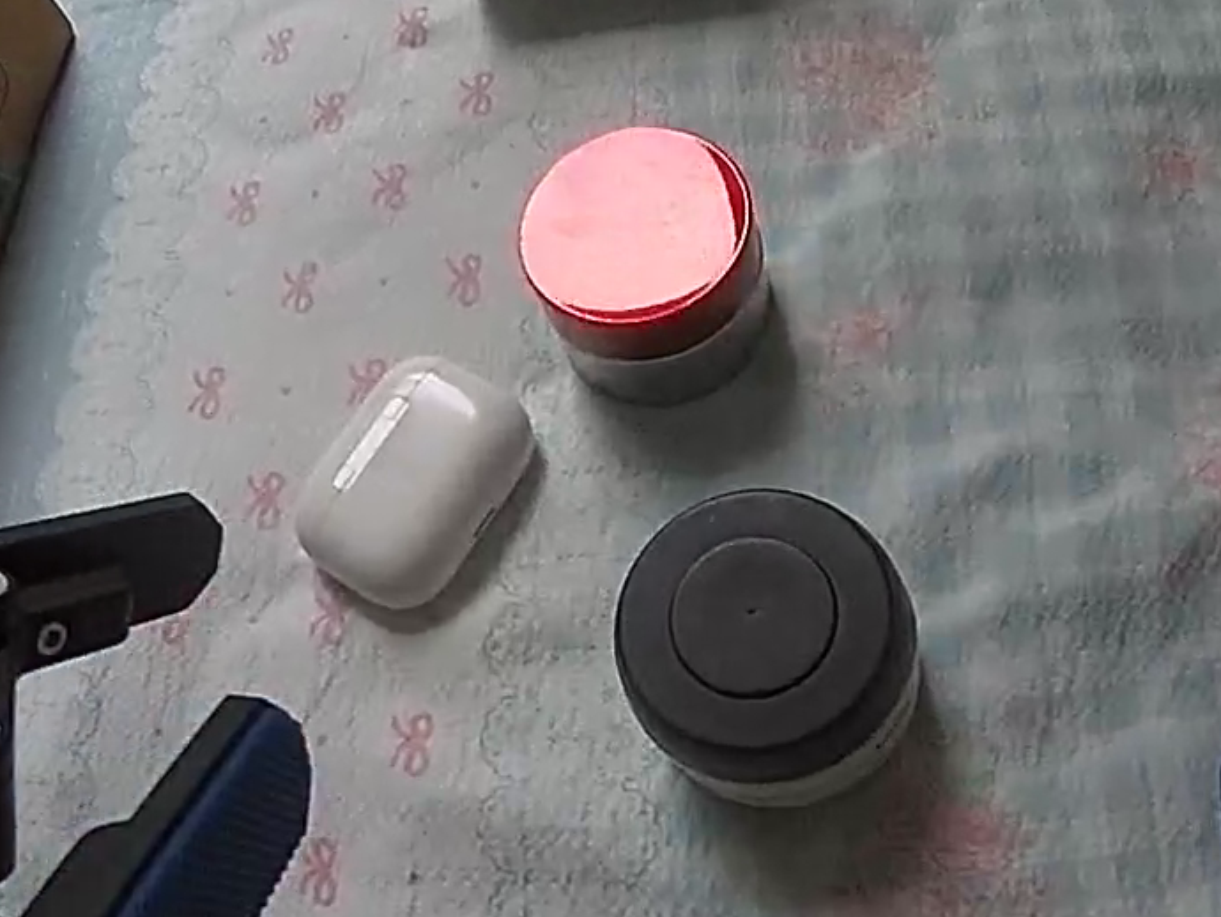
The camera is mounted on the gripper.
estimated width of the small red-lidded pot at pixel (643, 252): 0.05 m
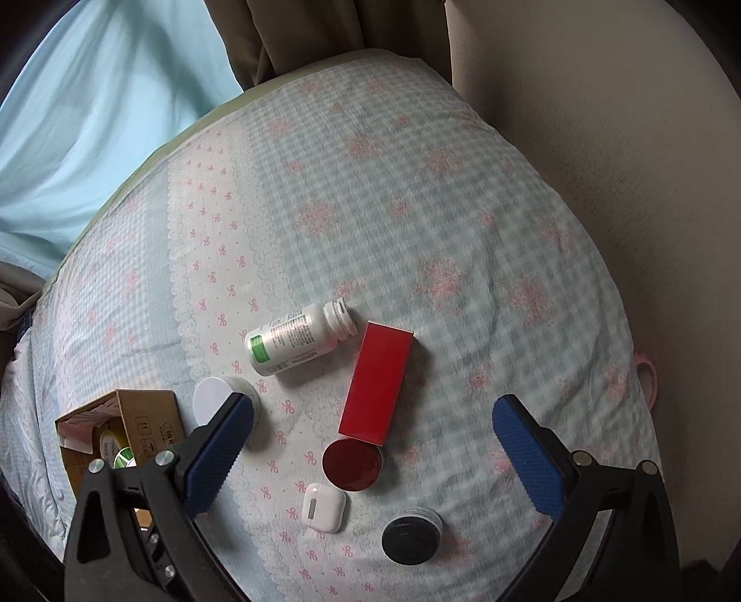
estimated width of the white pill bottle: 0.05 m
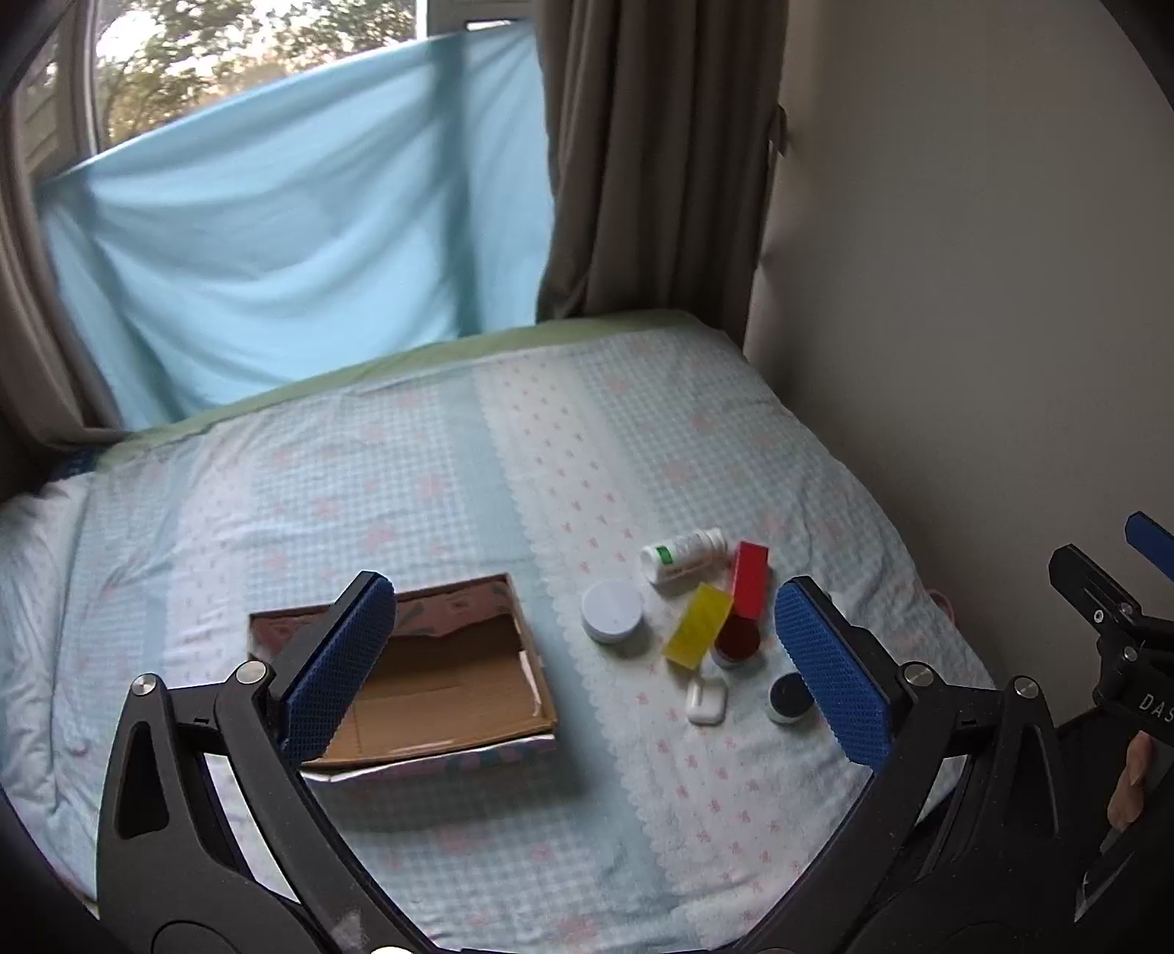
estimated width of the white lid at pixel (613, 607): 0.07 m
